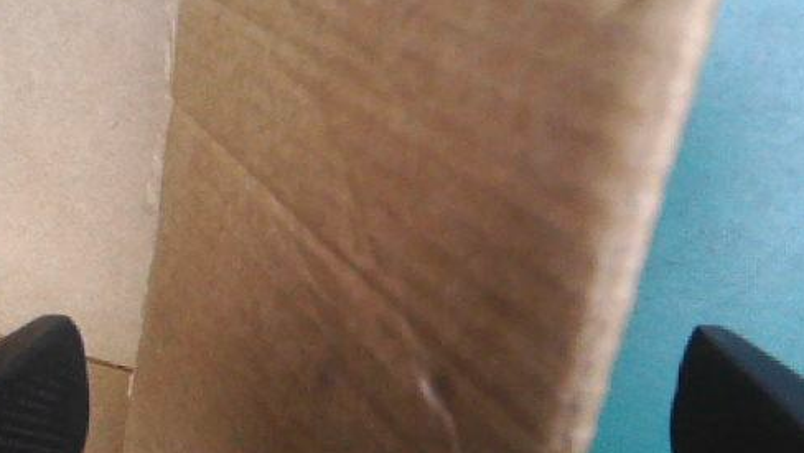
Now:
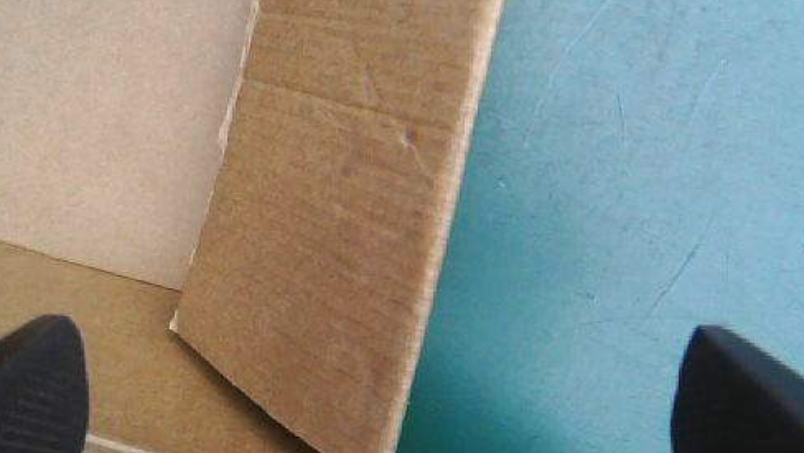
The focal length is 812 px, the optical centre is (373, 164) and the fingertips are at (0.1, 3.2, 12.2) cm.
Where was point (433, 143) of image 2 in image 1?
[492, 440]
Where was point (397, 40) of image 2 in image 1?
[405, 142]
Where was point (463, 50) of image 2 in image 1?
[564, 239]
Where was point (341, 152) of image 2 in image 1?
[315, 338]
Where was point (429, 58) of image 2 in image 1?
[476, 222]
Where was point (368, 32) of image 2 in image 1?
[346, 96]
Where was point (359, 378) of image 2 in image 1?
out of view
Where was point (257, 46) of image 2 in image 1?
[183, 51]
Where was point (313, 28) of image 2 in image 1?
[257, 48]
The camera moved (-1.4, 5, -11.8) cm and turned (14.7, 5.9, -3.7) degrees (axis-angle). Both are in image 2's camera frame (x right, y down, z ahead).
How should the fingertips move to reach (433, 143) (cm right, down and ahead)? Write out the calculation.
Same point in image 1: (492, 440)
Lens distortion: small
Without the rotation = (492, 440) rotated by (-14.7, -5.9, 3.7) degrees = (390, 702)
Parallax in y = 702 - 143 = 559 px
Pixels from centre = 702 - 164 = 538 px
Depth = (focal length * move down - pixels from centre * move ahead) / parallax = (812 * 5 - 538 * (-11.8)) / 559 = (4060 - (-6348.4)) / 559 = 10408.4 / 559 = 18.6 cm
Right of the camera = (x - centre x) * depth / focal length = (433 - 373) * 18.6 / 812 = 1.4 cm
Down from the camera = (y - centre y) * depth / focal length = (143 - 164) * 18.6 / 812 = -0.5 cm
From the fingertips = (right, down, depth) - fingertips = (1.4, -0.5, 18.6) - (0.1, 3.2, 12.2) = (1.3, -3.7, 6.4) cm
Would the fingertips close on that exact spot? no
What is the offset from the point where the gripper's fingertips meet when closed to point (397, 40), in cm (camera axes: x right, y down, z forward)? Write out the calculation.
Same point in image 1: (405, 142)
Lens distortion: small
Without the rotation = (405, 142) rotated by (-14.7, -5.9, 3.7) degrees = (315, 353)
Parallax in y = 353 - 40 = 313 px
Pixels from centre = 353 - 164 = 189 px
Depth = (focal length * move down - pixels from centre * move ahead) / parallax = (812 * 5 - 189 * (-11.8)) / 313 = (4060 - (-2230.2)) / 313 = 6290.2 / 313 = 20.1 cm
Right of the camera = (x - centre x) * depth / focal length = (397 - 373) * 20.1 / 812 = 0.6 cm
Down from the camera = (y - centre y) * depth / focal length = (40 - 164) * 20.1 / 812 = -3.1 cm
From the fingertips = (right, down, depth) - fingertips = (0.6, -3.1, 20.1) - (0.1, 3.2, 12.2) = (0.5, -6.3, 7.9) cm
Would the fingertips close on that exact spot? no
